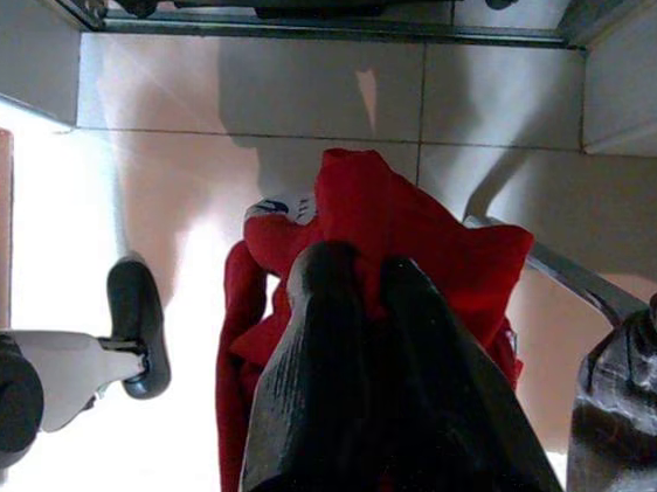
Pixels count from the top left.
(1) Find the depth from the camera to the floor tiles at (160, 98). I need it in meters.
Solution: roughly 0.634 meters
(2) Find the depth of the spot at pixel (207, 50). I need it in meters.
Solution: roughly 0.627 meters
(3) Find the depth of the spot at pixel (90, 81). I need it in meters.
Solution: roughly 0.637 meters
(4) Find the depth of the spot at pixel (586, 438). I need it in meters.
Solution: roughly 0.276 meters
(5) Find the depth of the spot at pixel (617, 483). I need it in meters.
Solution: roughly 0.243 meters
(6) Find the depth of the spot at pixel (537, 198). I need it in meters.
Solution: roughly 0.625 meters
